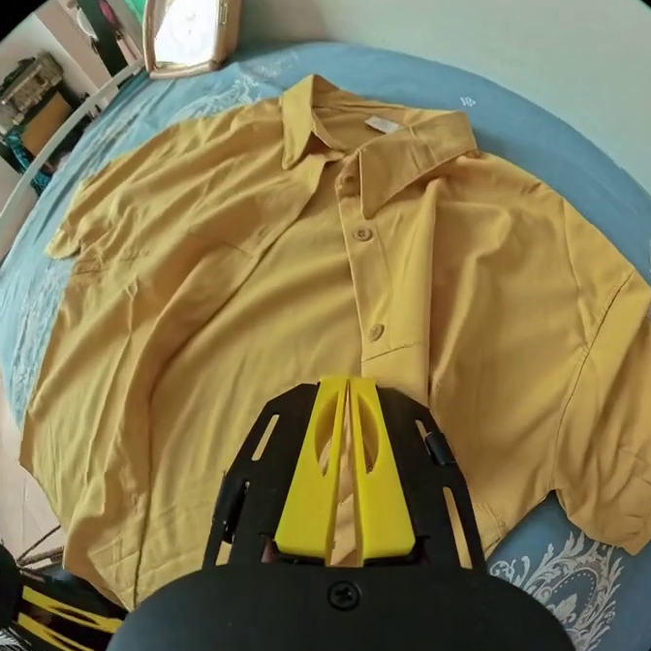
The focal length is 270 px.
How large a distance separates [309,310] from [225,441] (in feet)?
0.488

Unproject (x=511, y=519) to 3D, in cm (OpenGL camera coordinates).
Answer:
(16.2, -15.9, -15.6)

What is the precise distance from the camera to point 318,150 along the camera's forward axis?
1.026ft

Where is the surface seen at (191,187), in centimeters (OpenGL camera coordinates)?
(-18.7, 20.1, -34.1)

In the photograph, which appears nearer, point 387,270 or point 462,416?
point 462,416

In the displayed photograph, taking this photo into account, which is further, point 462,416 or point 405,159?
point 405,159

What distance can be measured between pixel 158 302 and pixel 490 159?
16.68 inches

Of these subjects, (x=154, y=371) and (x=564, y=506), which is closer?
(x=564, y=506)

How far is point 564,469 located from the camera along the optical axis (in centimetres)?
15.8

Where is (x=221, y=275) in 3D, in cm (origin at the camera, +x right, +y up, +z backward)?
(-11.3, 5.7, -28.7)

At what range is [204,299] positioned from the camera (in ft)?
0.910

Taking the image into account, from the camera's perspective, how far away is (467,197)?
0.265m

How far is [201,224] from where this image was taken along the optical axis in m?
0.288

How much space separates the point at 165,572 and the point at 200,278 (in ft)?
1.110

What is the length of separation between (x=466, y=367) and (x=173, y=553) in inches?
14.28

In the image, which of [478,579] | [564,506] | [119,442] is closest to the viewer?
[478,579]

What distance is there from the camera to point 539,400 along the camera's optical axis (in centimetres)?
19.2

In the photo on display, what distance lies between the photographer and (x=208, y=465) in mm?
228

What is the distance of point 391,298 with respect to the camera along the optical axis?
0.812 feet

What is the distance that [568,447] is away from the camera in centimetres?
16.5

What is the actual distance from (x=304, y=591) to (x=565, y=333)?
0.304m

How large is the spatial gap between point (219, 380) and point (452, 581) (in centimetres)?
25.3

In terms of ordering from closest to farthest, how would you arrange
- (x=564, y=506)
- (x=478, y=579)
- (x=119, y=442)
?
(x=478, y=579) < (x=564, y=506) < (x=119, y=442)
